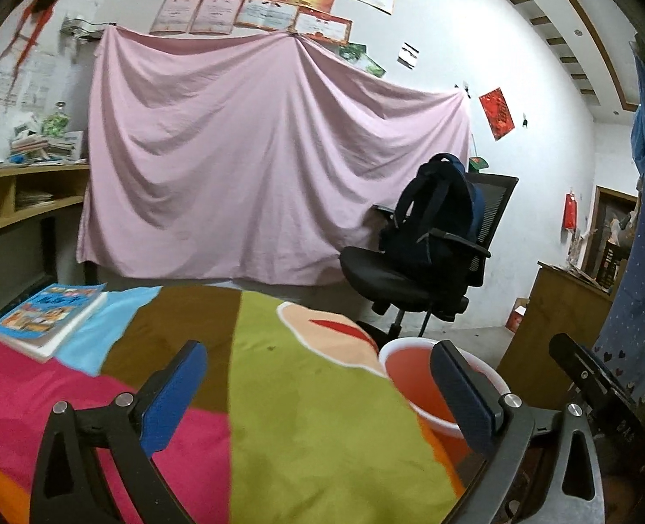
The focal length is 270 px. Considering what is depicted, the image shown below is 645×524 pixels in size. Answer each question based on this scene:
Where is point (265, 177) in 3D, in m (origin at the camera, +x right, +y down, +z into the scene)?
(-0.236, -0.352, 1.052)

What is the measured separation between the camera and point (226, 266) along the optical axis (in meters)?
1.12

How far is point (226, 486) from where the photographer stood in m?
0.13

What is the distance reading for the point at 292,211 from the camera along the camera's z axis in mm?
1126

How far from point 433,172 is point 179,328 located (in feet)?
2.83

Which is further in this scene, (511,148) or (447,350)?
(511,148)

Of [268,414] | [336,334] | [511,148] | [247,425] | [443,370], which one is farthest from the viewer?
[511,148]

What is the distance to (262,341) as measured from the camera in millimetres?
339

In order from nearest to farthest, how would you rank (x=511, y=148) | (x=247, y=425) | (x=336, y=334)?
(x=247, y=425) < (x=336, y=334) < (x=511, y=148)

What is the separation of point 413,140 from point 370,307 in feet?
2.97

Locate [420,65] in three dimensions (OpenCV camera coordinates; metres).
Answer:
(0.541, -1.072, 1.086)

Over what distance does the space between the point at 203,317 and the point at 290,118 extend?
3.122 ft

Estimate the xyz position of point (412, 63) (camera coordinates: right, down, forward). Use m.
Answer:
(0.489, -1.062, 1.069)

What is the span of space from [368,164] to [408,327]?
98.4 cm

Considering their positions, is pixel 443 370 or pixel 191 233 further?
pixel 191 233

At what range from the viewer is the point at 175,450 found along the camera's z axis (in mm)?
147

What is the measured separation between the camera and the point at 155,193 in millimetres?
888

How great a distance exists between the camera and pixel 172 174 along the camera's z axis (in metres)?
0.89

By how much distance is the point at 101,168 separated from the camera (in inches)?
28.86

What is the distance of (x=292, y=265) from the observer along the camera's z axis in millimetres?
1190

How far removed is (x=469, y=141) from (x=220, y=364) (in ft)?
5.16

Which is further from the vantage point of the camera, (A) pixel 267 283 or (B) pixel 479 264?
(A) pixel 267 283

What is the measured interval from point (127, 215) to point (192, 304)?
2.650 ft
